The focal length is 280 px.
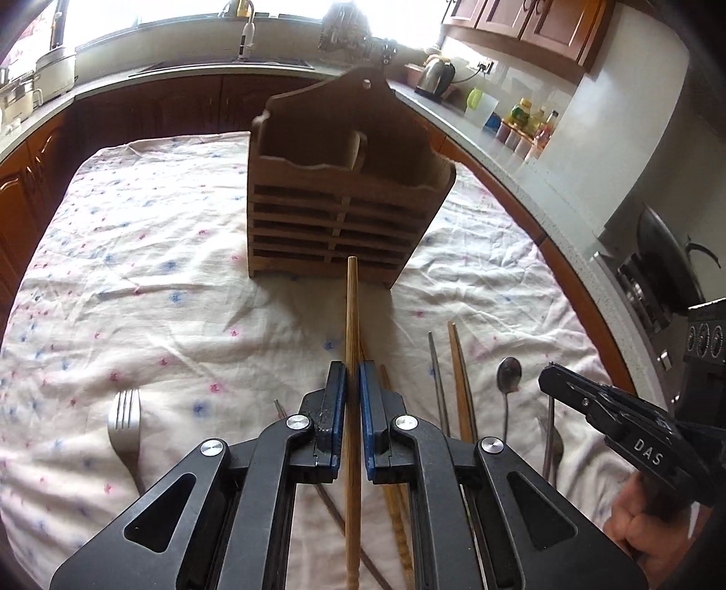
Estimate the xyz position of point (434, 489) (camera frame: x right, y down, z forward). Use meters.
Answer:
(0.020, 0.046, 0.054)

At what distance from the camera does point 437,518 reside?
45mm

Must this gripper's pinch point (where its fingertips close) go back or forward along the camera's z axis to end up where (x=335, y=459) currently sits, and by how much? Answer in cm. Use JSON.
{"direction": "back", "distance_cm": 6.0}

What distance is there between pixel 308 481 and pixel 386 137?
0.783 feet

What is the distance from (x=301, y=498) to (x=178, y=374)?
0.122 meters

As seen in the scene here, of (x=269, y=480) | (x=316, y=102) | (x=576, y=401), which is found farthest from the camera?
(x=316, y=102)

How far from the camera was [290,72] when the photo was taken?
2.633 ft

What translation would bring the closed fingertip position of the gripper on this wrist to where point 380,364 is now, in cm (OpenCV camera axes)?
(2.6, 2.0, 9.5)

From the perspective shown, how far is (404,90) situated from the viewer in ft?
3.329

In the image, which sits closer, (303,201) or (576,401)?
(576,401)

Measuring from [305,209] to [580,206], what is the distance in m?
0.876

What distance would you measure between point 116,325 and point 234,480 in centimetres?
19.6

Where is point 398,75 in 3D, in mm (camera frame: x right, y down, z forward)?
(281, -1272, 1214)

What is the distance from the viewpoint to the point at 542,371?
0.493ft

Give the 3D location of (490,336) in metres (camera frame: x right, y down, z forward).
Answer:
(0.154, 0.042, 0.277)

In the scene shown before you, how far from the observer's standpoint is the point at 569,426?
0.740ft

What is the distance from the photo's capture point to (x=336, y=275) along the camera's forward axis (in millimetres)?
258

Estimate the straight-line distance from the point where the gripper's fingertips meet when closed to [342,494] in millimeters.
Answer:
100

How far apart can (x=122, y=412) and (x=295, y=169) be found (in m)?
0.209

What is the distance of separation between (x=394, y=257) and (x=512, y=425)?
200 millimetres

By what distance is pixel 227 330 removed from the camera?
0.204m

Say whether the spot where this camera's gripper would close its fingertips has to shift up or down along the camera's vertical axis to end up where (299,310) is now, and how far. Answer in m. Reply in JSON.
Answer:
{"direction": "up", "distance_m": 0.024}

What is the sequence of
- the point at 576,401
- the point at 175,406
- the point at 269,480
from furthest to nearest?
the point at 175,406 > the point at 576,401 > the point at 269,480

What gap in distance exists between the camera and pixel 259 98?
867 millimetres

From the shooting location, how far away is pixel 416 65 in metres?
1.144

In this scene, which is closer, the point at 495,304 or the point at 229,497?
the point at 229,497

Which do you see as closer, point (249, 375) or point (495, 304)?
point (249, 375)
